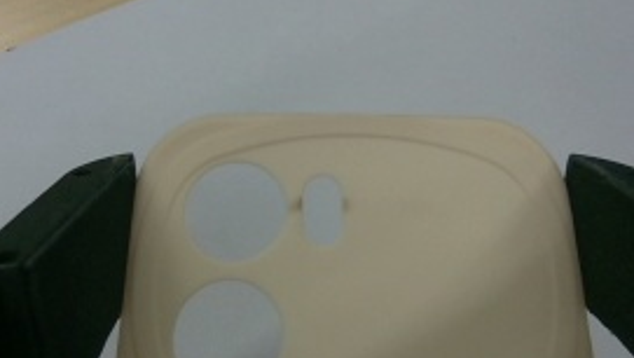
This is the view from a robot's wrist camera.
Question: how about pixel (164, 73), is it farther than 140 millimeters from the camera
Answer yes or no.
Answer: Yes

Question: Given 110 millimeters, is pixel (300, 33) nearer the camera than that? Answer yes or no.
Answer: No

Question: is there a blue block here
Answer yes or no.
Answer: No

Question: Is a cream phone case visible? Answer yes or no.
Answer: Yes

